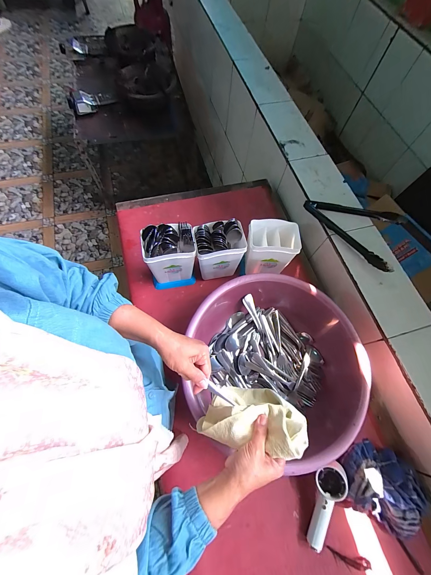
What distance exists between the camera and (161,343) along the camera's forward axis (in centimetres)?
34.8

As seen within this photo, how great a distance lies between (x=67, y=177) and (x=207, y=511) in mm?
2027

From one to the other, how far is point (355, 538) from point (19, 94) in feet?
10.394

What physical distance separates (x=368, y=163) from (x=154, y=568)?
2.184 m

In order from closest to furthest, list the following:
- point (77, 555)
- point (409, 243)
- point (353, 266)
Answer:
point (77, 555)
point (353, 266)
point (409, 243)

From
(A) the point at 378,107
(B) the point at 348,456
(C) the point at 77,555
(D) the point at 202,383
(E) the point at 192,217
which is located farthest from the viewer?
(A) the point at 378,107

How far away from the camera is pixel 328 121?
1.762 m

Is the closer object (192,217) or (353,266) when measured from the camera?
(353,266)

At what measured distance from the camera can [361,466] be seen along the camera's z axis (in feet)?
1.594

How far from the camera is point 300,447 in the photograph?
0.336 meters

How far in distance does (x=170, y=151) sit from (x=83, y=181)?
0.658 metres

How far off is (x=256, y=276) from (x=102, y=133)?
115.1 cm

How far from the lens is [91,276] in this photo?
1.227 ft

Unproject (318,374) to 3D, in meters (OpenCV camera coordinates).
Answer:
(0.261, 0.219, 0.588)

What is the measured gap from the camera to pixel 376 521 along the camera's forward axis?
489 mm

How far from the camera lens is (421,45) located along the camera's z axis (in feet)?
4.058

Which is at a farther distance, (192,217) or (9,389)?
(192,217)

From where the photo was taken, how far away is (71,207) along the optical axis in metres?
1.584

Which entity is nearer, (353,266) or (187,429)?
(187,429)

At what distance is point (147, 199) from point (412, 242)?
1247 mm

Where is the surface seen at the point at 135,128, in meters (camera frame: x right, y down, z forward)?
(-0.429, -0.853, 1.251)

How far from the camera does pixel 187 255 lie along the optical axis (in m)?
0.542

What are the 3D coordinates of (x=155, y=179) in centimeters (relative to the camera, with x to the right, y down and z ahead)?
(-45.3, -81.1, 175.4)
